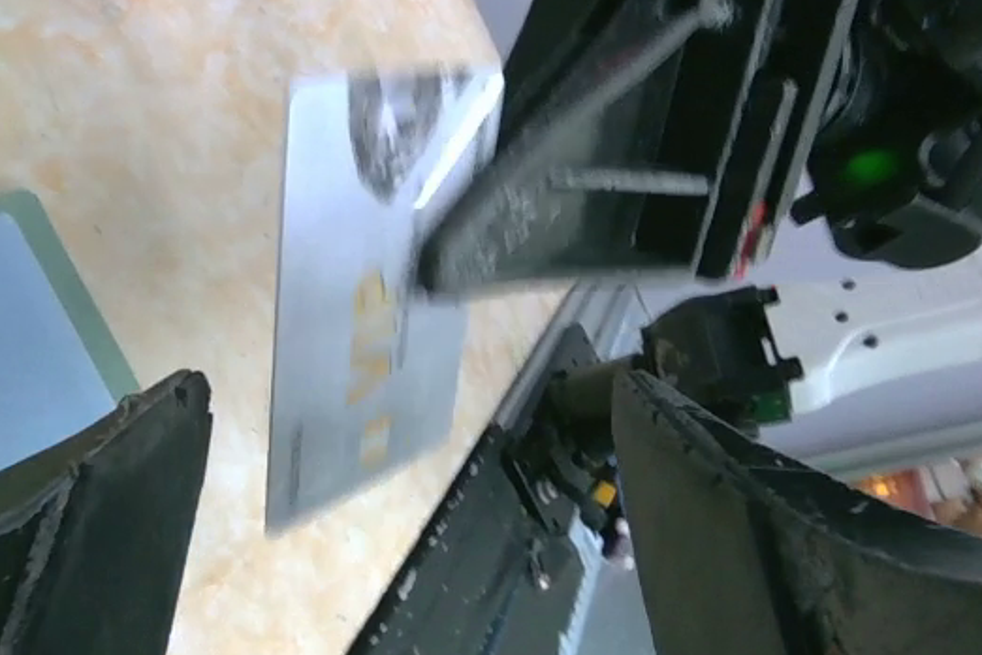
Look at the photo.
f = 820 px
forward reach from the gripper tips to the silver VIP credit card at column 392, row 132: 1 inch
